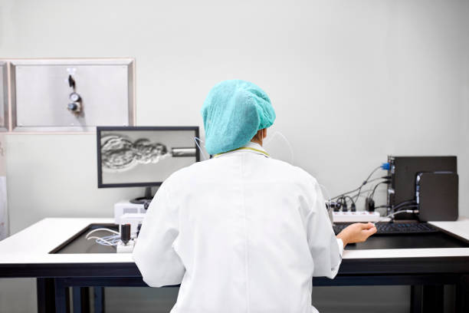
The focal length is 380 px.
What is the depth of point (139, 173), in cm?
177.7
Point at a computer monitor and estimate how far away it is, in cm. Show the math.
Position in the image: (143, 154)
Edge pixels: (97, 163), (196, 145)
Apparent size = √((196 - 97)² + (163 - 145)²) = 101 px
Physical size ≈ 46.9 cm
Depth = focal length × physical size / apparent size = 380 × 46.9 / 101 = 176.5 cm
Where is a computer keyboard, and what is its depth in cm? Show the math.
Position in the image: (395, 228)
Edge pixels: (332, 227), (437, 229)
Apparent size = √((437 - 332)² + (229 - 227)²) = 105 px
Physical size ≈ 44.7 cm
Depth = focal length × physical size / apparent size = 380 × 44.7 / 105 = 161.8 cm
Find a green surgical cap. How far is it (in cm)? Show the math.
Position in the image: (234, 115)
Edge pixels: (205, 148), (260, 88)
Apparent size = √((260 - 205)² + (148 - 88)²) = 81 px
Physical size ≈ 22.6 cm
Depth = focal length × physical size / apparent size = 380 × 22.6 / 81 = 106.0 cm
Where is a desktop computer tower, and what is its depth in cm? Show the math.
Position in the image: (409, 176)
Edge pixels: (387, 196), (454, 156)
Apparent size = √((454 - 387)² + (196 - 156)²) = 78 px
Physical size ≈ 37.7 cm
Depth = focal length × physical size / apparent size = 380 × 37.7 / 78 = 183.7 cm
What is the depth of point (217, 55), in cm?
190.9
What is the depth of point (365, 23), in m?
1.903
